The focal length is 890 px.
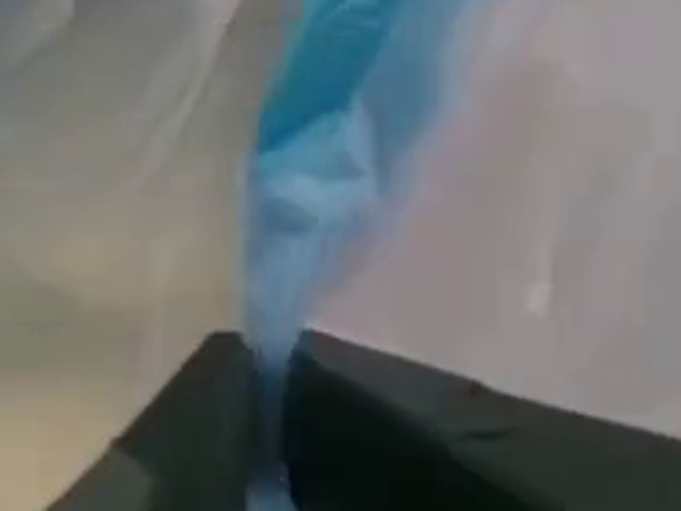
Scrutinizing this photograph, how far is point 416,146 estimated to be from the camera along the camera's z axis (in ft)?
0.377

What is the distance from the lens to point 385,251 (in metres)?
0.112

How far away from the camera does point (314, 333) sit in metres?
0.103

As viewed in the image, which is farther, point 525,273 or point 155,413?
point 525,273

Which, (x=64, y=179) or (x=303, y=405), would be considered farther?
(x=64, y=179)

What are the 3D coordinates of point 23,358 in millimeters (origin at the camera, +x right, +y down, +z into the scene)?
(-42, 14, 113)

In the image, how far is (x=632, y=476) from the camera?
58 millimetres

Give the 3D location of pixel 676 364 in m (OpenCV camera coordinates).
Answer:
(0.044, 0.014, 0.131)

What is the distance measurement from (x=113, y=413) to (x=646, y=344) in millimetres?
72

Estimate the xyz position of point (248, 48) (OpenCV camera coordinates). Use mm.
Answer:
(-12, -27, 114)

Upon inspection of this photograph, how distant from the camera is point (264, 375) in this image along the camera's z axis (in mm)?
101

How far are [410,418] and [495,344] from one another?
0.046 meters

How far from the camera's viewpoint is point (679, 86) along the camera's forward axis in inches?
5.14

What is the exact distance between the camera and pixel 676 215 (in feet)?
0.427

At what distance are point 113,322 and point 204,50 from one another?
0.123 ft

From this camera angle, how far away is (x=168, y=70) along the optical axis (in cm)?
11.4

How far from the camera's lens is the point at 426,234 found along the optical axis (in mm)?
116

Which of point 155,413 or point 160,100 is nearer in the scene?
point 155,413

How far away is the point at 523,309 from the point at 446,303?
0.038 ft

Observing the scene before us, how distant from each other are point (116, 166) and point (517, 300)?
0.055 meters
